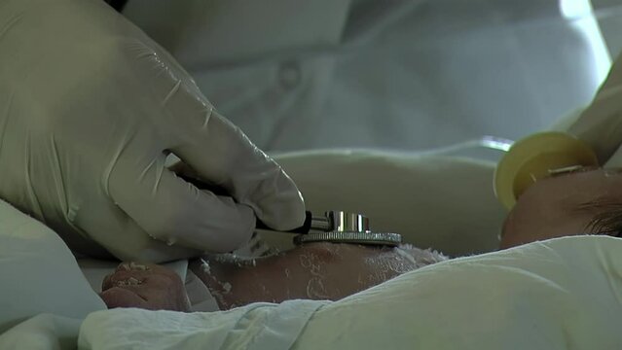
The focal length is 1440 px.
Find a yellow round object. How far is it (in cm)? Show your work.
Location: (537, 162)
Endpoints: (494, 184), (582, 141)
Apparent size = sqrt((582 - 494)**2 + (184 - 141)**2) = 98 px
Real size ~ 4.5 cm
Distance = focal length * real size / apparent size = 1440 * 4.5 / 98 = 66.1 cm
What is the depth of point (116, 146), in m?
0.508
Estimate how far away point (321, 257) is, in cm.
56.9
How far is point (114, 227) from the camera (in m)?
0.524
